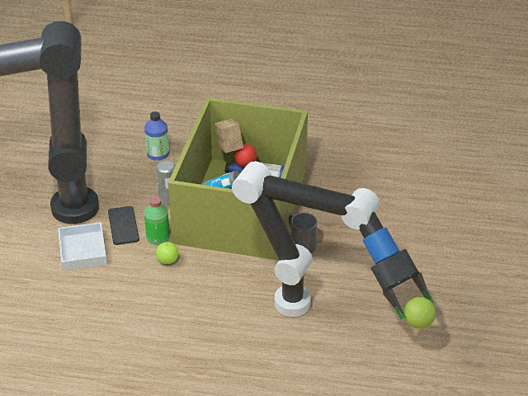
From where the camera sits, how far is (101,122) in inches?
140.72

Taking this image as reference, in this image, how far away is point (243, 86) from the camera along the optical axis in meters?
3.727

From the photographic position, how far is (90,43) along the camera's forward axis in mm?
3923

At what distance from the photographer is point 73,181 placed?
10.234ft

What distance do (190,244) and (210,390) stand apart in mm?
517

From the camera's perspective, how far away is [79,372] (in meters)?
2.792

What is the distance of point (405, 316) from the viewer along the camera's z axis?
2.747 m

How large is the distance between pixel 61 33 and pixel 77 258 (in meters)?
0.624

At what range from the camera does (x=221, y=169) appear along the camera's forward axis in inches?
133.51

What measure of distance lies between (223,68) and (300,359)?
1306mm

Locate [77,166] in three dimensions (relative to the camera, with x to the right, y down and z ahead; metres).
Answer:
(-0.509, -0.086, 3.087)

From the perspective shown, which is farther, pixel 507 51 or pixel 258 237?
pixel 507 51

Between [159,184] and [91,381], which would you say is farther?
[159,184]

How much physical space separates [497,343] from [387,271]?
1.199ft

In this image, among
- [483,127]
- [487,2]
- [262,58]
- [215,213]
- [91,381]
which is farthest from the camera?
[487,2]

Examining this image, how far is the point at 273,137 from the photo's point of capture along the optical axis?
3.324m

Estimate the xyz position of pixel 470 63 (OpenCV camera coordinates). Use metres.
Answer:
(0.697, -0.452, 3.827)

